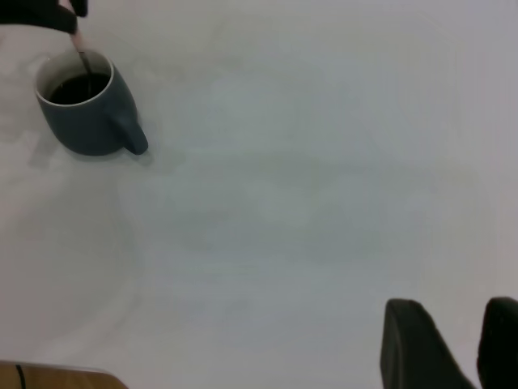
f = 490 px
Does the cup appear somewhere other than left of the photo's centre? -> No
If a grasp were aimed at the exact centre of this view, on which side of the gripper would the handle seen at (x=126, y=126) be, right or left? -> Left
